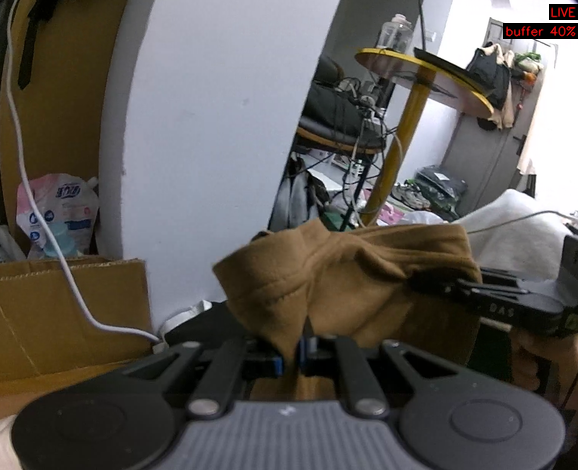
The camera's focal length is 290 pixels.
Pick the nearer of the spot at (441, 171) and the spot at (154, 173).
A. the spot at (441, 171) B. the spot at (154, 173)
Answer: B
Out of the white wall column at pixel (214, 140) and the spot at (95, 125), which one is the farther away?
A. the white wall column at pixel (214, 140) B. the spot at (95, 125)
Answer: B
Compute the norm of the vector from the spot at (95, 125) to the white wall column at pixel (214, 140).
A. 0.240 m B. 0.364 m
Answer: B
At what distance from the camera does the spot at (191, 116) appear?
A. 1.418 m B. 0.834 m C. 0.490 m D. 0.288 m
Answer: D
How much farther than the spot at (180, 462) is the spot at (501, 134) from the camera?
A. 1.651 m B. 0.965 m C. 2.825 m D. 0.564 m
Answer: A
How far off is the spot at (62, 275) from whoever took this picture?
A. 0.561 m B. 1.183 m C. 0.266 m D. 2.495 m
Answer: C
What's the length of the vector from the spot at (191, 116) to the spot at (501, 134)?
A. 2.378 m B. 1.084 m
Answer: A
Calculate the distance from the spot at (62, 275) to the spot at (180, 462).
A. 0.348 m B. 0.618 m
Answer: A
